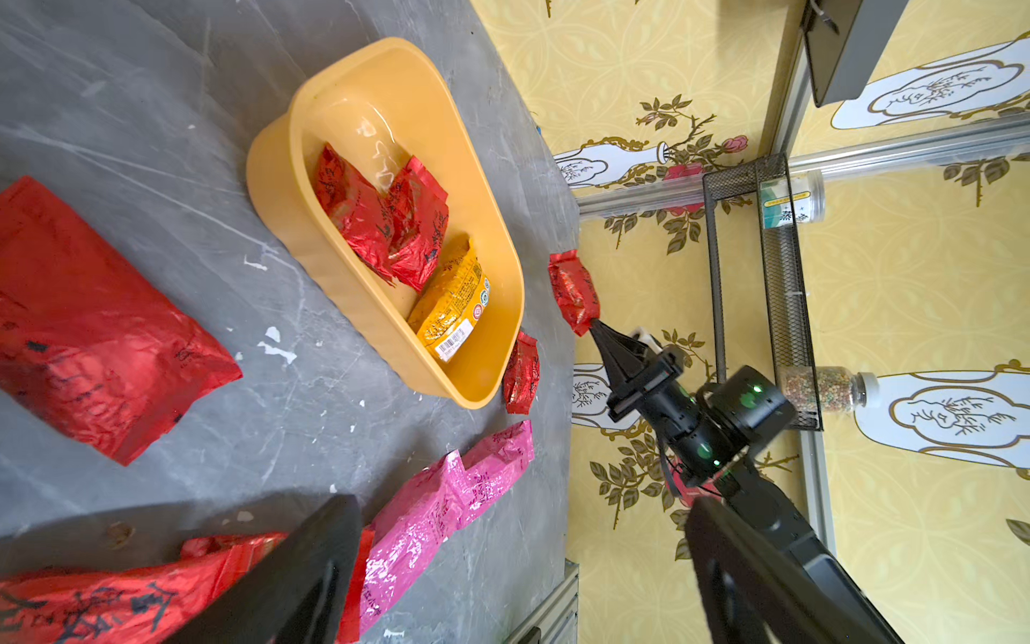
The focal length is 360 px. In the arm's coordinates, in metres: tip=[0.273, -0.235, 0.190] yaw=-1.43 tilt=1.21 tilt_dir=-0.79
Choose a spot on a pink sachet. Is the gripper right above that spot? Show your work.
Pink sachet: pixel (448, 495)
Spot straight below the gripper: (171, 447)
Gap right in the picture ≈ 0.167 m
Gap up in the picture ≈ -0.064 m
Picture right, in the arm's axes = (cos(yaw), sin(yaw)) = (cos(-1.43), sin(-1.43)) = (0.140, -0.990)
Picture up, in the arm's axes = (-sin(yaw), cos(yaw)) = (0.990, 0.140)
Move = gap right × picture right + gap up × picture up = 0.167 × (0.140, -0.990) + (-0.064) × (0.990, 0.140) = (-0.040, -0.174) m
Target = tip + move = (0.273, -0.235) + (-0.040, -0.174) = (0.233, -0.409) m
Length of the move = √((-0.040)² + (-0.174)²) = 0.179 m
Lined up (within 0.02 m)? 0.179 ≥ 0.02, so no
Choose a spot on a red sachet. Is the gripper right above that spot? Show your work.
Red sachet: pixel (570, 278)
Spot straight below the gripper: (171, 447)
Gap right in the picture ≈ 0.316 m
Gap up in the picture ≈ 0.131 m
Picture right, in the arm's axes = (cos(yaw), sin(yaw)) = (cos(-1.43), sin(-1.43)) = (0.140, -0.990)
Picture up, in the arm's axes = (-sin(yaw), cos(yaw)) = (0.990, 0.140)
Move = gap right × picture right + gap up × picture up = 0.316 × (0.140, -0.990) + 0.131 × (0.990, 0.140) = (0.174, -0.294) m
Target = tip + move = (0.273, -0.235) + (0.174, -0.294) = (0.447, -0.529) m
Length of the move = √(0.174² + (-0.294)²) = 0.342 m
Lined up (within 0.02 m)? 0.342 ≥ 0.02, so no
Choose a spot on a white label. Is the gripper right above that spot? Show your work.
White label: pixel (459, 334)
Spot straight below the gripper: (171, 447)
Gap right in the picture ≈ 0.188 m
Gap up in the picture ≈ 0.062 m
Picture right, in the arm's axes = (cos(yaw), sin(yaw)) = (cos(-1.43), sin(-1.43)) = (0.140, -0.990)
Picture up, in the arm's axes = (-sin(yaw), cos(yaw)) = (0.990, 0.140)
Move = gap right × picture right + gap up × picture up = 0.188 × (0.140, -0.990) + 0.062 × (0.990, 0.140) = (0.088, -0.177) m
Target = tip + move = (0.273, -0.235) + (0.088, -0.177) = (0.361, -0.412) m
Length of the move = √(0.088² + (-0.177)²) = 0.198 m
Lined up (within 0.02 m)? 0.198 ≥ 0.02, so no
